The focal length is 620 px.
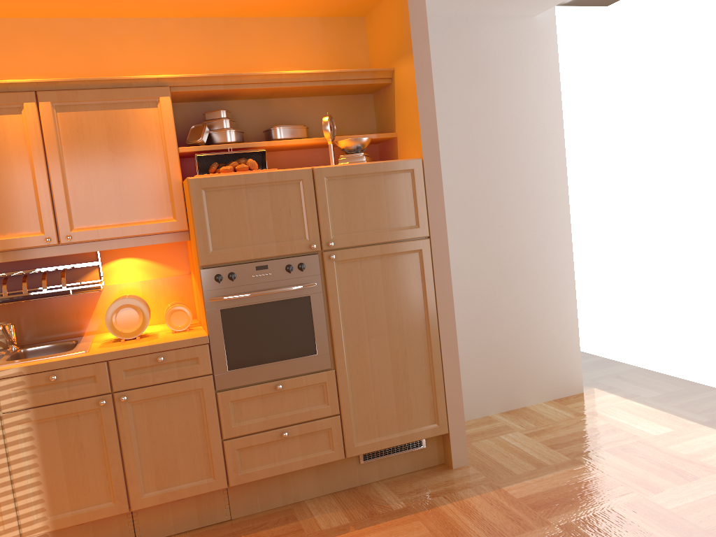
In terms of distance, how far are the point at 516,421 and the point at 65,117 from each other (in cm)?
313

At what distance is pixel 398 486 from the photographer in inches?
129

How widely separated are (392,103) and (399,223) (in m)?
0.75

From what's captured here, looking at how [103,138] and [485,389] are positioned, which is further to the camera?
[485,389]

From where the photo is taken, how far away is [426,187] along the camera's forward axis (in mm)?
3252

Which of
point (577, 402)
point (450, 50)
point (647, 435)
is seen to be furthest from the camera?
point (577, 402)

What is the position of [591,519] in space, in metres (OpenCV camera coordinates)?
(1.03, 1.11, 2.75)

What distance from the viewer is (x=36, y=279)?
3.20m

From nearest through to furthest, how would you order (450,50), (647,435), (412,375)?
(412,375) → (647,435) → (450,50)

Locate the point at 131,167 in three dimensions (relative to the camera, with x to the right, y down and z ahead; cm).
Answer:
(-111, -49, 302)

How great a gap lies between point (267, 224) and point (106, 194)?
790 mm

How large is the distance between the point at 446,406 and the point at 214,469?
1.26 metres

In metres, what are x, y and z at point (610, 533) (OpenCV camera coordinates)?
(1.07, 1.12, 2.62)

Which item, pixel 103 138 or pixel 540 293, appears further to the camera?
pixel 540 293

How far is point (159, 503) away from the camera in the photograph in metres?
2.89

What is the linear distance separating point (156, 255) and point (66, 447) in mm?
1093

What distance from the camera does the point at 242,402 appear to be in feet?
9.85

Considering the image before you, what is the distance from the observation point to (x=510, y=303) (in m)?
4.17

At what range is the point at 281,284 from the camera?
9.92 ft

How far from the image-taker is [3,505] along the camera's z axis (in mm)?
2671

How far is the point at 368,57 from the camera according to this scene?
373 centimetres

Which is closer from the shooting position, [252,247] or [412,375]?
[252,247]

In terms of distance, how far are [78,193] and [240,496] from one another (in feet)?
5.51
